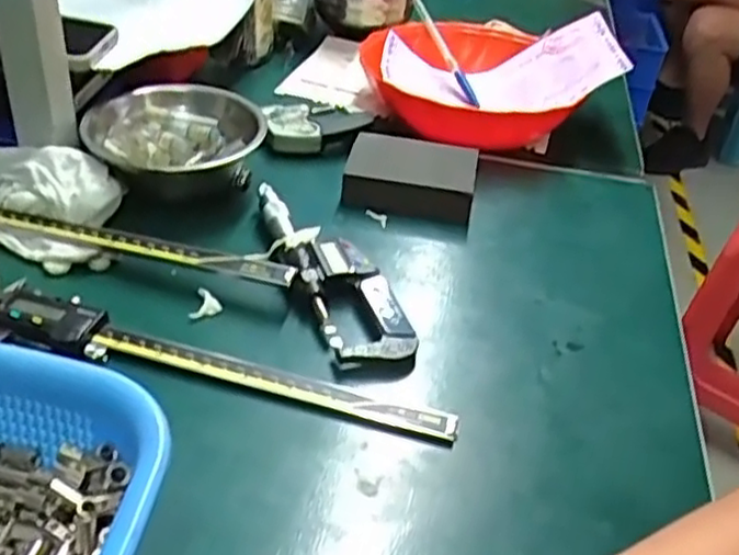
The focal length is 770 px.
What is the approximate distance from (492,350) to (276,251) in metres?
0.15

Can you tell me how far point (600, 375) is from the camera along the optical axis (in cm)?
44.6

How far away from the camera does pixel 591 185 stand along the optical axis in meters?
0.62

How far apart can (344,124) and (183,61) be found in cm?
14.8

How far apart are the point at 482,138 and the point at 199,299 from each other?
288 mm

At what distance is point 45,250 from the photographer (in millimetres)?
486

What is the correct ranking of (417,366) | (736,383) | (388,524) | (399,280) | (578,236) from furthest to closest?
(736,383)
(578,236)
(399,280)
(417,366)
(388,524)

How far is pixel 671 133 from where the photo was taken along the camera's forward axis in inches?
86.02

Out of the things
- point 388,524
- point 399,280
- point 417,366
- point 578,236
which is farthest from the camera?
point 578,236

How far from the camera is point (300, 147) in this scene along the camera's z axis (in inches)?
24.16

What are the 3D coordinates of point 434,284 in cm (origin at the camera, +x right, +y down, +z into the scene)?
(4.2, 0.5, 49.4)

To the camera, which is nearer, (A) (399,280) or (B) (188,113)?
(A) (399,280)

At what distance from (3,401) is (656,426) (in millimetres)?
321

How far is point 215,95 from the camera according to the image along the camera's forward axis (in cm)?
58.6

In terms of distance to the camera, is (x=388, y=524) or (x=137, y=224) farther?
(x=137, y=224)

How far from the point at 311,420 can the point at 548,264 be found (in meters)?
0.22

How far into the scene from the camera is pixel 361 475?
373mm

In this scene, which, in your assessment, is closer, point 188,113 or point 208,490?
point 208,490

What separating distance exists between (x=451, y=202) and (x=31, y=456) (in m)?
0.34

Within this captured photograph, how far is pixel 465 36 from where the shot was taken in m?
0.75

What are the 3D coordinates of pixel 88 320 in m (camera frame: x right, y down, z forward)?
(-0.157, 0.024, 0.427)

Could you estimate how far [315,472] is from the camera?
14.62 inches

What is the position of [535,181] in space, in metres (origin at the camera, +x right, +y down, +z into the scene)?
(0.136, -0.079, 0.628)
